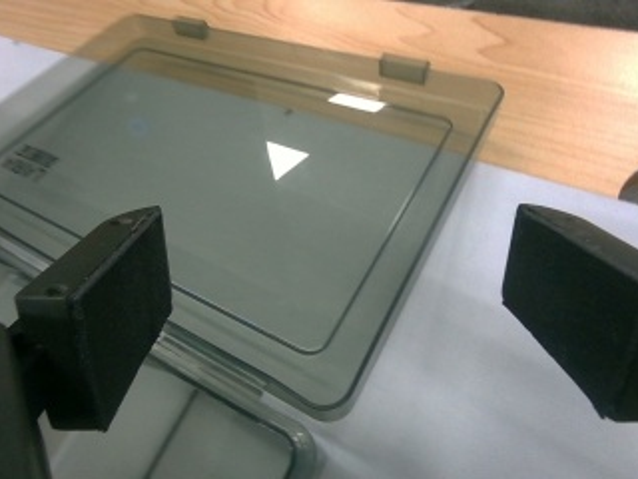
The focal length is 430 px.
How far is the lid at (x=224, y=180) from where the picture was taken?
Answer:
about 17.6 centimetres
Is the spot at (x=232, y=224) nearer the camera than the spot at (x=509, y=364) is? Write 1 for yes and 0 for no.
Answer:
0
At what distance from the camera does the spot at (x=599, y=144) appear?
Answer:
about 17.4 centimetres
